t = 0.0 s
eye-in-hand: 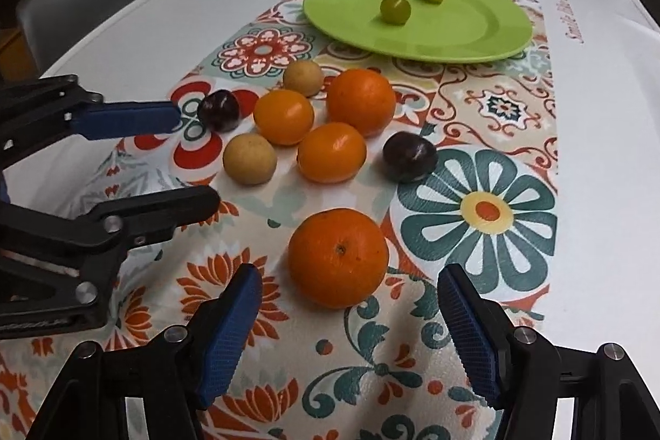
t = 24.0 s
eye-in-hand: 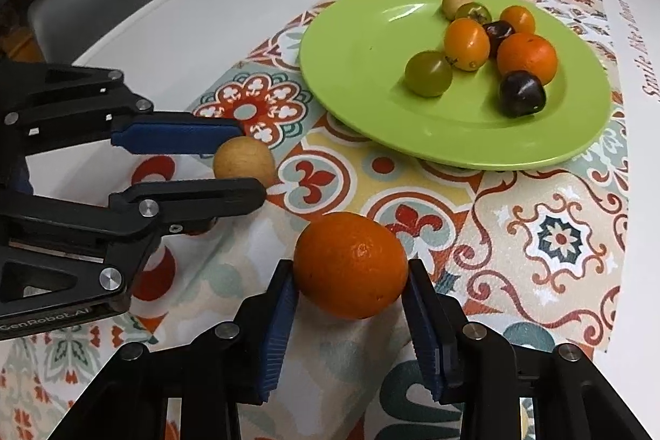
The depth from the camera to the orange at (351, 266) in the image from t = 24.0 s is 9.3 centimetres.
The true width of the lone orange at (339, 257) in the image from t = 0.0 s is 4.0 centimetres.
